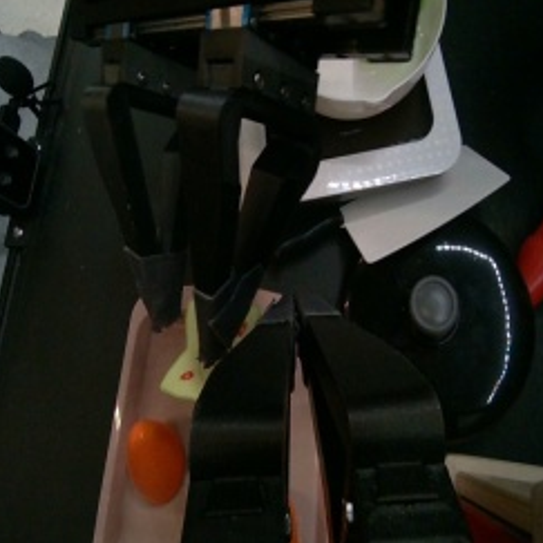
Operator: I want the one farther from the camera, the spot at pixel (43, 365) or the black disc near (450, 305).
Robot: the spot at pixel (43, 365)
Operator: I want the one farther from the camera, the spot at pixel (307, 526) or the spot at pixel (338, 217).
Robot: the spot at pixel (338, 217)
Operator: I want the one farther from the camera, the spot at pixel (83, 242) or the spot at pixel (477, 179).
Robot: the spot at pixel (83, 242)
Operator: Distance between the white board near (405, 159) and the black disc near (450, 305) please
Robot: about 7.6 centimeters
